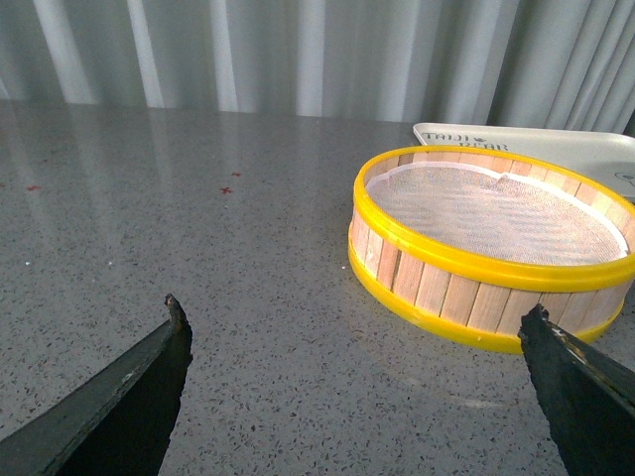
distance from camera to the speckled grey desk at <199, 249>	34 centimetres
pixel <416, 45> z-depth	65 centimetres
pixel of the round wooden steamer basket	<476, 288>
